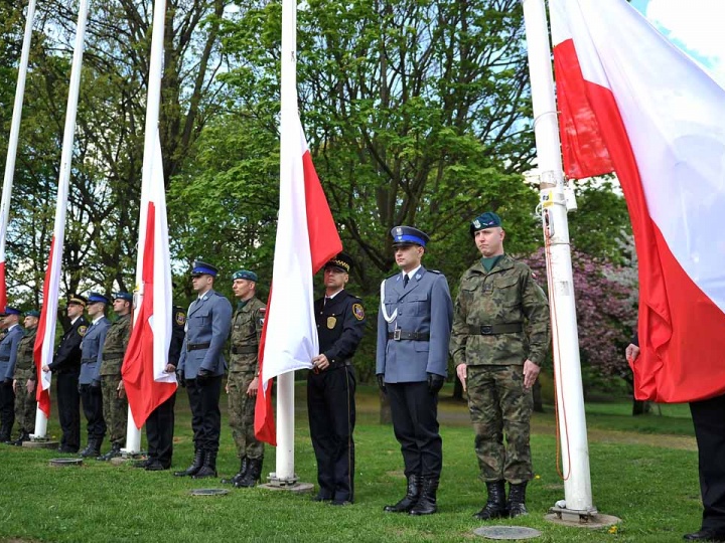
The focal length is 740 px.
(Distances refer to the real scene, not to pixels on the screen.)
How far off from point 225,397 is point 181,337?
18391mm

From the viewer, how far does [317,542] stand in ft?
14.7

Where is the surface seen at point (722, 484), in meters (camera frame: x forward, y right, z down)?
(4.42, 2.13, 1.26)

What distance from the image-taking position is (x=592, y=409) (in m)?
31.2

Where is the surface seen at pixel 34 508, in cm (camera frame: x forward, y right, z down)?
(544, -243, 176)

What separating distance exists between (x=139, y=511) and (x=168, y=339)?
3475 mm

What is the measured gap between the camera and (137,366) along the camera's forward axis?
881 centimetres

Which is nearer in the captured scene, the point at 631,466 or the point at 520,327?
the point at 520,327

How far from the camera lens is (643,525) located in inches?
192

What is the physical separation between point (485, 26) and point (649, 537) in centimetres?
1205

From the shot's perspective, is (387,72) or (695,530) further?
(387,72)

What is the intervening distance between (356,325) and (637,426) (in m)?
14.5

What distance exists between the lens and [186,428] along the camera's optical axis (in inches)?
605

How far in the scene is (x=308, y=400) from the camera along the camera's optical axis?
6660 millimetres

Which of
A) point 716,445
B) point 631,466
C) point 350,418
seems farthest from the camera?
point 631,466

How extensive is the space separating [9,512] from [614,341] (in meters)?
23.0

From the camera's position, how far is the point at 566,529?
15.6 feet

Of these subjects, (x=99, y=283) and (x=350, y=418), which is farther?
(x=99, y=283)

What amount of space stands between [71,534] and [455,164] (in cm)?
1073

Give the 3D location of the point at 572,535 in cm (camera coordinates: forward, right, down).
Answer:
(458, 129, 163)

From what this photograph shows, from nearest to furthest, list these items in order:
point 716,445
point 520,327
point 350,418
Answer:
point 716,445 < point 520,327 < point 350,418

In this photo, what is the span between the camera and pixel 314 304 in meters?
7.08

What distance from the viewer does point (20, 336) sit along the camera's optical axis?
1248 centimetres
